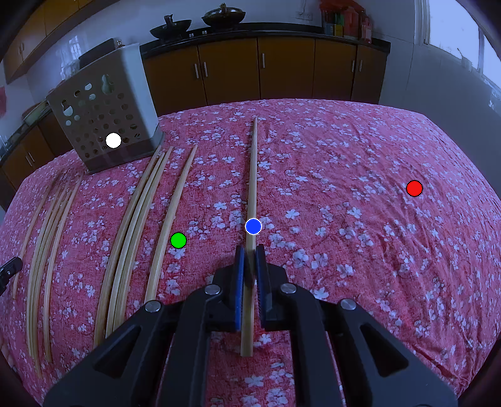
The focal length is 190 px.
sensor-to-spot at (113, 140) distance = 0.189 metres
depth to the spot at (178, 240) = 0.141 metres
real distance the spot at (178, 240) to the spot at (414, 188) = 0.249 metres
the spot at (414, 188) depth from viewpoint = 0.161 metres
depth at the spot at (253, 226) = 0.142 metres
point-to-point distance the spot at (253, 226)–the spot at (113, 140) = 0.204 metres
